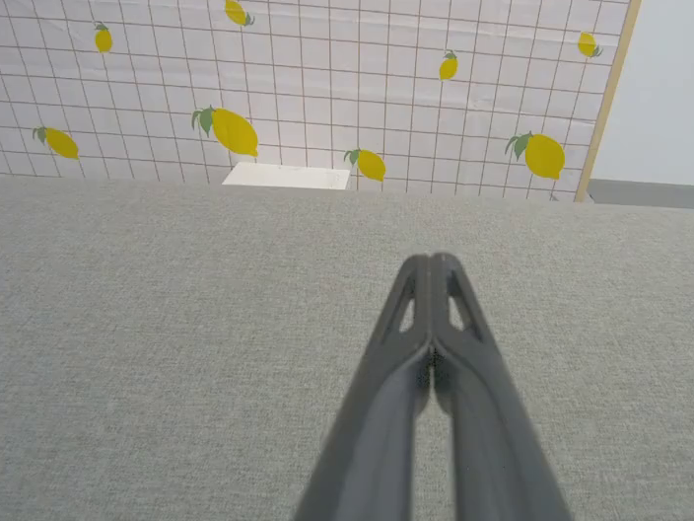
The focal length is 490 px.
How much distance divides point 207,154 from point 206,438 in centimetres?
78.5

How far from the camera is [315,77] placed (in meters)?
0.823

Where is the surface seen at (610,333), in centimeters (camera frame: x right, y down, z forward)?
(15.4, 4.3, 27.1)

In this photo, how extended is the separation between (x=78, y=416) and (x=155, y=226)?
166 mm

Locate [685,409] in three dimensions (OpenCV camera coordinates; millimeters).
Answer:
(169, 76, 227)

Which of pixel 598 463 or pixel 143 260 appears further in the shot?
pixel 143 260

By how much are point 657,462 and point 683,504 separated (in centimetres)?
2.0

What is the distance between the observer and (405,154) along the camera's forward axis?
0.884 m

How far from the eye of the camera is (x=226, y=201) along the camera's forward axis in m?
0.408

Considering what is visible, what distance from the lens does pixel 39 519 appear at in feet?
0.673

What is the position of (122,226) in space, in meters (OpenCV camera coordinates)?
(-0.161, -0.026, 0.376)

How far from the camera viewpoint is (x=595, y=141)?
817 mm

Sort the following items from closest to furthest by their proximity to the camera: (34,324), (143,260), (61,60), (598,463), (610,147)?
(598,463) < (34,324) < (143,260) < (61,60) < (610,147)

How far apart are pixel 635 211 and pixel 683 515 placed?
287mm

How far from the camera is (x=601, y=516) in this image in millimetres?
188

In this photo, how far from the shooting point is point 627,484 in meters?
0.198

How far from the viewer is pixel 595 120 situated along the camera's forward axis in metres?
0.796

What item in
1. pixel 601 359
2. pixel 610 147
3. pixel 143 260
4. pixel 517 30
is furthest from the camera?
pixel 610 147

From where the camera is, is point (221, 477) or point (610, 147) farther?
point (610, 147)

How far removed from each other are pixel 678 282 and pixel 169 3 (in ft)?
2.662

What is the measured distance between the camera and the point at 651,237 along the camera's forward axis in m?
0.362

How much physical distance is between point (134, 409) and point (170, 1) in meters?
0.741

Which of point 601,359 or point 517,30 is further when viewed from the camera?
point 517,30
